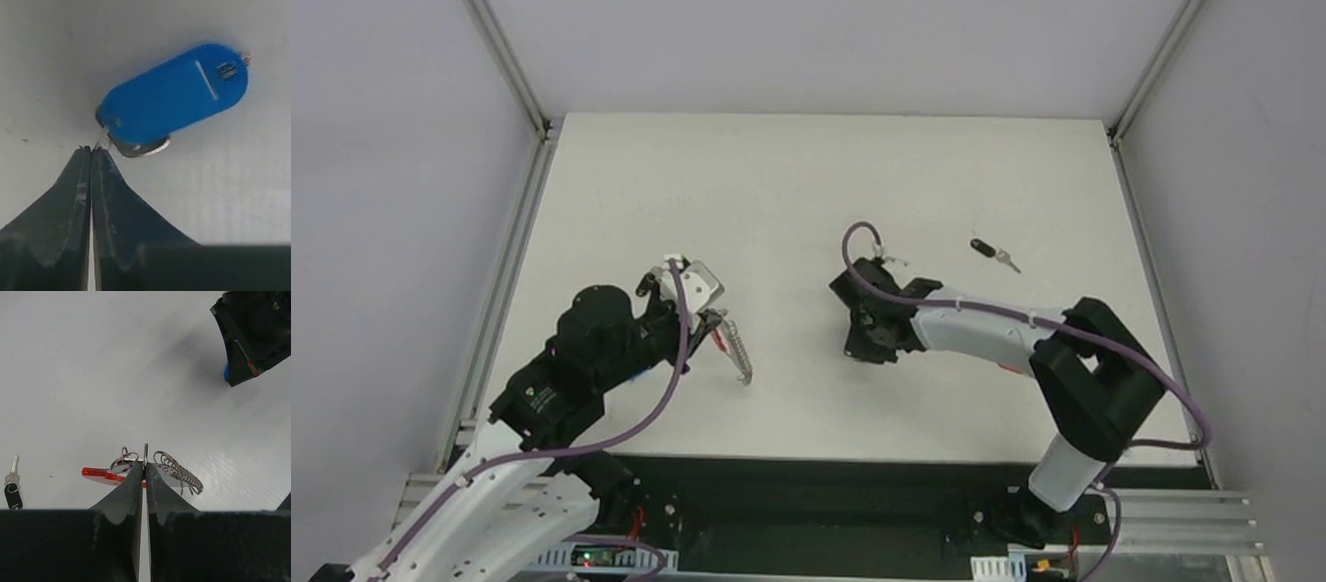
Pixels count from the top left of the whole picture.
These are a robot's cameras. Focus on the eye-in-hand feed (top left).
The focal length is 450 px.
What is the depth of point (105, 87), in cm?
14.9
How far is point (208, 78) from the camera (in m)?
0.13
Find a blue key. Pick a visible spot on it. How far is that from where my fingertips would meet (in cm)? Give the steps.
Where the fingertips would meet: pixel (91, 158), depth: about 14.9 cm
Blue key: pixel (173, 97), depth: about 13.9 cm
Ahead = object depth - fingertip depth = 13.9 - 14.9 = -1.0 cm
Right of the fingertips: about 2.5 cm
Down from the fingertips: about -2.0 cm
Distance = sqrt(ahead^2 + right^2 + down^2) = sqrt((-1.0)^2 + 2.5^2 + (-2.0)^2) = 3.4 cm
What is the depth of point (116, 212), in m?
0.09
